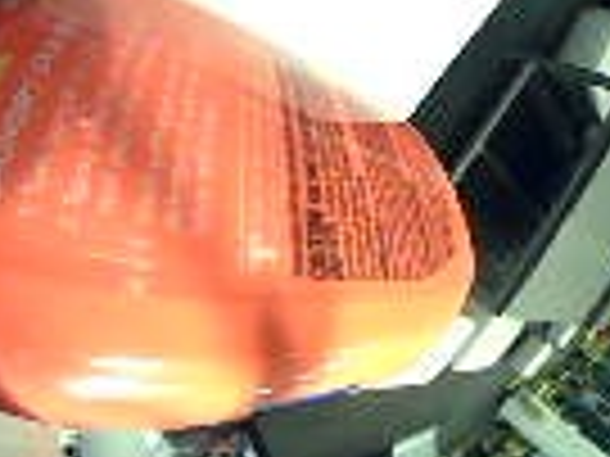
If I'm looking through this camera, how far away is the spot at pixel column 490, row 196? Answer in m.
about 1.60 m
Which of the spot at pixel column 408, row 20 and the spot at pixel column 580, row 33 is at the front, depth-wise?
the spot at pixel column 408, row 20
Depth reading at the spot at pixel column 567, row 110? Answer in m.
about 1.52 m
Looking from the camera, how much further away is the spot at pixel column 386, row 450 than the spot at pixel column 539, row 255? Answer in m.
about 1.82 m
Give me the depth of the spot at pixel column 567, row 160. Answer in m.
about 1.73 m
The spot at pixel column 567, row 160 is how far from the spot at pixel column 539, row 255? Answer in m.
about 1.38 m
